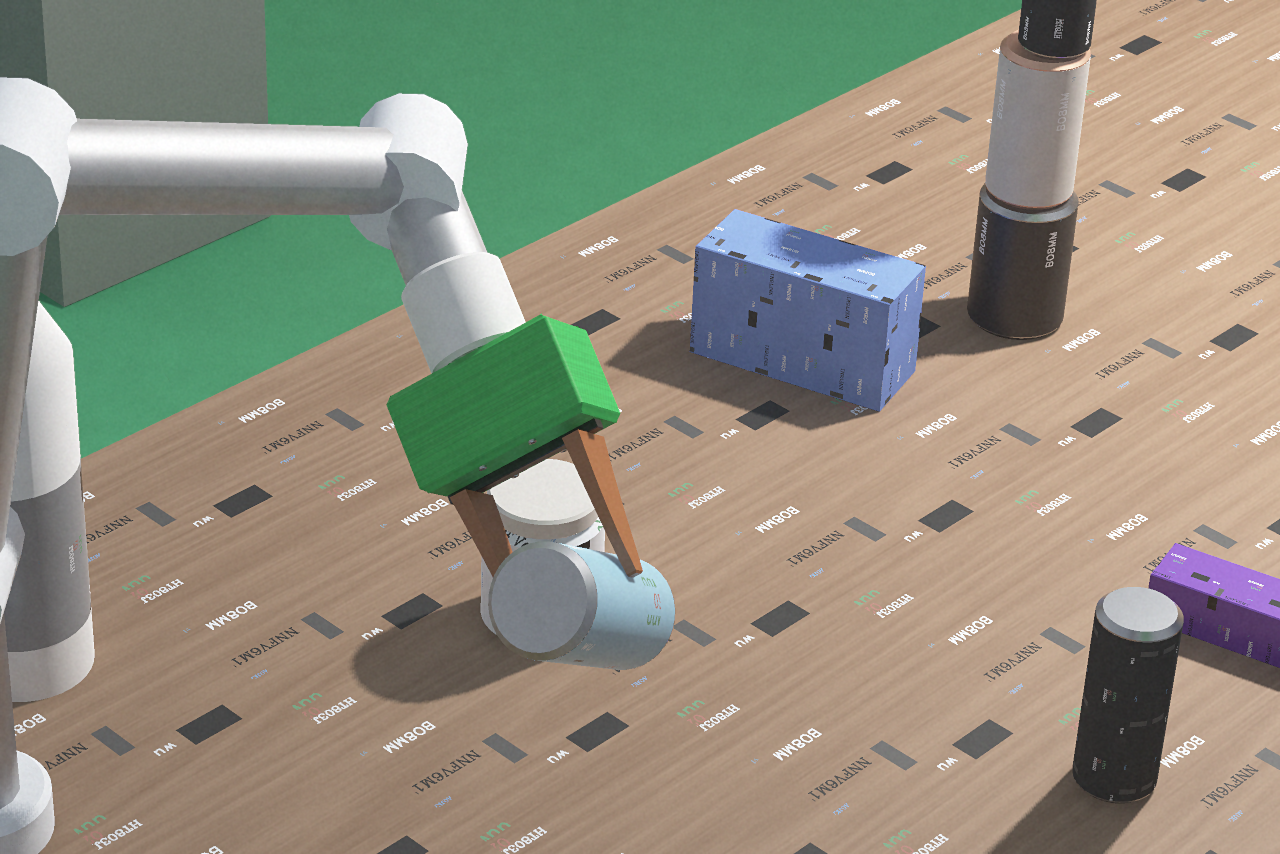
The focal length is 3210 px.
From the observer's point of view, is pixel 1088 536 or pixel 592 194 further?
pixel 592 194

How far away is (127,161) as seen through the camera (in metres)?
1.70

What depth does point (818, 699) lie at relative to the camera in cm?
206.4

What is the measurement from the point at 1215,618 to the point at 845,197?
622 millimetres

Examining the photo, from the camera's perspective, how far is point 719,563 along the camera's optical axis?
2.18 metres

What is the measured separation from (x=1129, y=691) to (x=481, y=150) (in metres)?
2.20

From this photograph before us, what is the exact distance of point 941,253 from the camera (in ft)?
8.34

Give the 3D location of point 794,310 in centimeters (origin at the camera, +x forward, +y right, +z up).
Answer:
(233.8, 11.3, 8.5)

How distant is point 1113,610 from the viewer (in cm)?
193.1

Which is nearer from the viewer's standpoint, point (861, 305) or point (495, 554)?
point (495, 554)

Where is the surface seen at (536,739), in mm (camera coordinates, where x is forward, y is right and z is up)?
(2020, -65, -197)

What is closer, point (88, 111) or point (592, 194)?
point (88, 111)

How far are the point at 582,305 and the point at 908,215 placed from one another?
0.30 metres

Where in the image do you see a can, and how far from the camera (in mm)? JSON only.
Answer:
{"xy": [1020, 267], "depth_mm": 2397}

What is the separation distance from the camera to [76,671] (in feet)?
6.70

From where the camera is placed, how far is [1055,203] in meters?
2.38

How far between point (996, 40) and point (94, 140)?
1328 mm

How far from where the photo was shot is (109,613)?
211.1 centimetres
